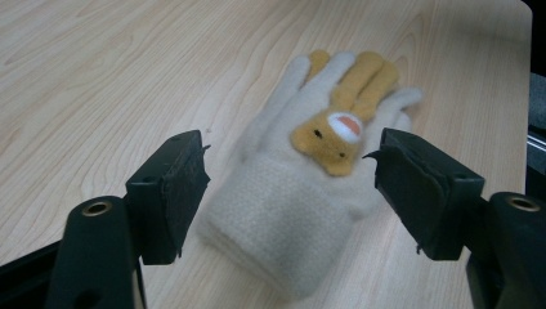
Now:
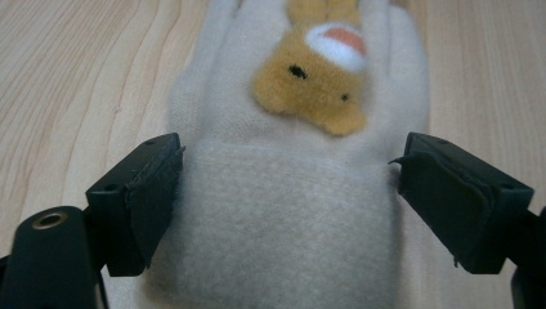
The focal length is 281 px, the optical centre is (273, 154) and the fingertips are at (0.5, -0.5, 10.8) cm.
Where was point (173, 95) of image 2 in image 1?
[249, 128]
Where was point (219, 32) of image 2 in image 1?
[286, 97]
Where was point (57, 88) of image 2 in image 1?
[173, 105]
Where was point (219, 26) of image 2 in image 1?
[288, 92]
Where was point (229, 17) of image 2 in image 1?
[296, 89]
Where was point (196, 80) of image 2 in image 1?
[265, 122]
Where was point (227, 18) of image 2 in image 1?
[294, 89]
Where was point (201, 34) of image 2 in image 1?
[275, 93]
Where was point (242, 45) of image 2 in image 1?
[296, 110]
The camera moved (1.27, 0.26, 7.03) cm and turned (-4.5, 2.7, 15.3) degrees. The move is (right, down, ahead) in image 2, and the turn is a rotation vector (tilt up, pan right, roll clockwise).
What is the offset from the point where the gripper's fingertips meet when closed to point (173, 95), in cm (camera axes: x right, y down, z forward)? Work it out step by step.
In image 1: (249, 128)
Lens distortion: small
Corrected for the turn = (249, 128) rotated by (4.5, -2.7, -15.3) degrees = (226, 115)
Parallax in x = 226 - 173 = 53 px
Pixels from centre = 226 - 273 = -47 px
Depth = (focal length * move right - pixels from centre * move ahead) / parallax = (281 * 1.27 - (-47) * 7.03) / 53 = (356.87 - (-330.41)) / 53 = 687.28 / 53 = 13.0 cm
Right of the camera = (x - centre x) * depth / focal length = (173 - 273) * 13.0 / 281 = -4.6 cm
Down from the camera = (y - centre y) * depth / focal length = (95 - 154) * 13.0 / 281 = -2.7 cm
From the fingertips = (right, down, depth) - fingertips = (-4.6, -2.7, 13.0) - (0.5, -0.5, 10.8) = (-5.1, -2.2, 2.2) cm
Would the fingertips close on that exact spot? no
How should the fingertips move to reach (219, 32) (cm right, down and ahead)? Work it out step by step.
In image 1: (286, 97)
Lens distortion: small
Corrected for the turn = (286, 97) rotated by (4.5, -2.7, -15.3) degrees = (254, 74)
Parallax in y = 74 - 32 = 42 px
Pixels from centre = 74 - 154 = -80 px
Depth = (focal length * move down - pixels from centre * move ahead) / parallax = (281 * 0.26 - (-80) * 7.03) / 42 = (73.06 - (-562.4)) / 42 = 635.46 / 42 = 15.1 cm
Right of the camera = (x - centre x) * depth / focal length = (219 - 273) * 15.1 / 281 = -2.9 cm
Down from the camera = (y - centre y) * depth / focal length = (32 - 154) * 15.1 / 281 = -6.6 cm
From the fingertips = (right, down, depth) - fingertips = (-2.9, -6.6, 15.1) - (0.5, -0.5, 10.8) = (-3.4, -6.1, 4.3) cm
Would the fingertips close on that exact spot? no
